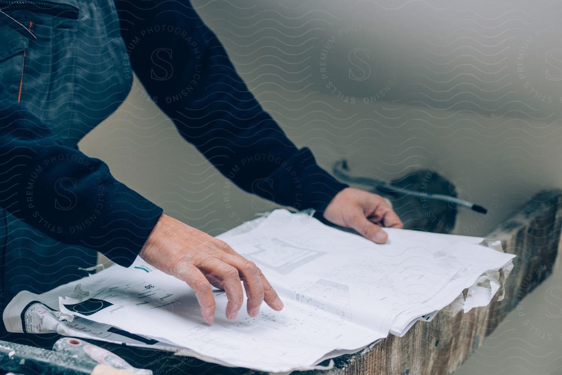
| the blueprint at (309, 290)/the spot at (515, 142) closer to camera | the blueprint at (309, 290) |
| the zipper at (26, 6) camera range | 37.8 in |
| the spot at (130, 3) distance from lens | 47.2 in |
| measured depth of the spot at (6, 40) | 37.6 in |
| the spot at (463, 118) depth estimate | 51.6 in |
